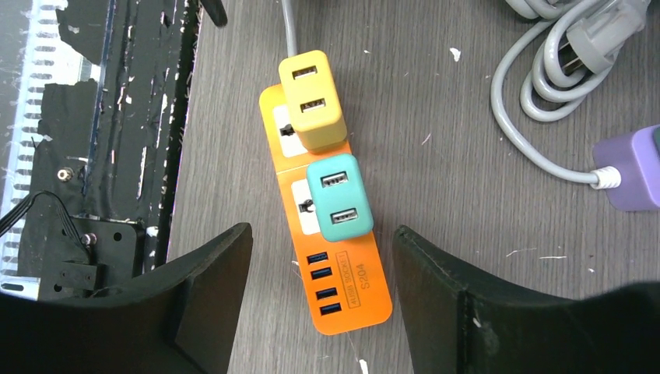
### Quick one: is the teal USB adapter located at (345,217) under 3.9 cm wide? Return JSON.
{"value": true}

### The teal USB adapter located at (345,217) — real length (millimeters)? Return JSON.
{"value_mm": 39}

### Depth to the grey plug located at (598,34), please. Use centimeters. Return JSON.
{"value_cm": 18.6}

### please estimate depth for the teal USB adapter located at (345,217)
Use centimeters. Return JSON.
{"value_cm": 16.4}

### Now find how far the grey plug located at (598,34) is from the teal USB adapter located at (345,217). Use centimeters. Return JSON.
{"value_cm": 17.6}

